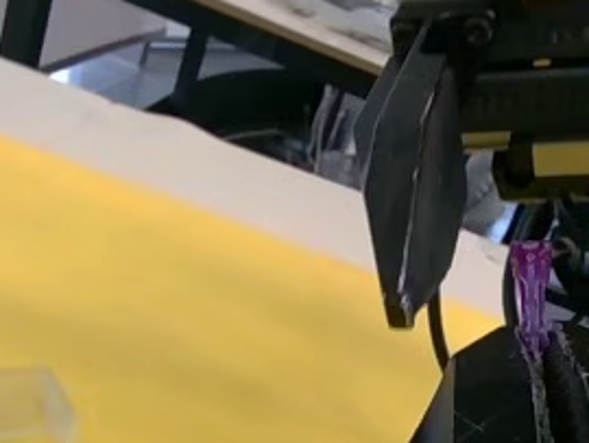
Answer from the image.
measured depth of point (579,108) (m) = 0.17
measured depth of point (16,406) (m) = 0.37
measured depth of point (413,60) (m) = 0.16
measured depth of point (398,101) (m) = 0.16
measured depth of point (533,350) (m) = 0.08
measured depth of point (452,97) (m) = 0.16
